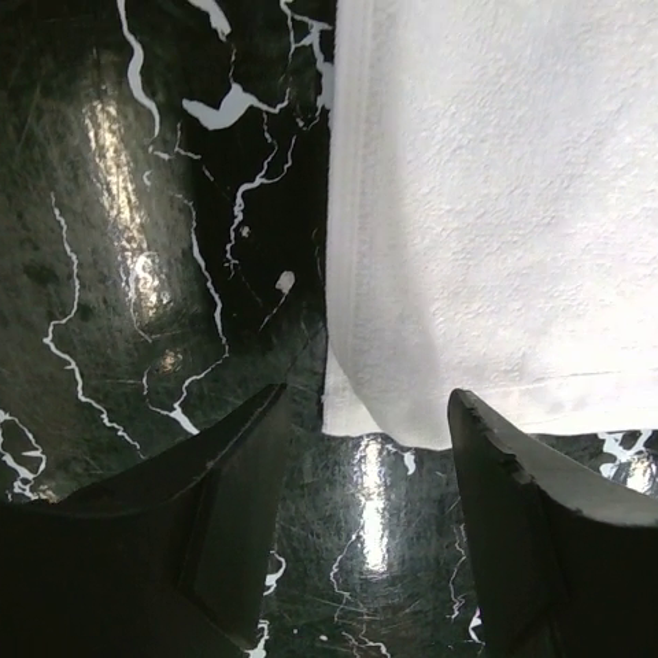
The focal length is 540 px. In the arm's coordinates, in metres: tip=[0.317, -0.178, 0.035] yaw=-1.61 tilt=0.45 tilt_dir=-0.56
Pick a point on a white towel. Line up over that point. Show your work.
White towel: at (570, 198)
Where the gripper would land: (352, 359)
Error right in the image ≈ 0.066 m
Error up in the image ≈ 0.050 m
Image right, in the arm's axes = (cos(yaw), sin(yaw)) = (cos(-1.61), sin(-1.61)) = (-0.039, -0.999)
Image up, in the arm's axes = (-sin(yaw), cos(yaw)) = (0.999, -0.039)
Move = error right × image right + error up × image up = 0.066 × (-0.039, -0.999) + 0.050 × (0.999, -0.039) = (0.047, -0.068) m
Target = tip + move = (0.317, -0.178) + (0.047, -0.068) = (0.364, -0.246) m
Distance to move = √(0.047² + (-0.068)²) = 0.083 m
Lined up before the move (within 0.02 m)? 0.083 ≥ 0.02, so no
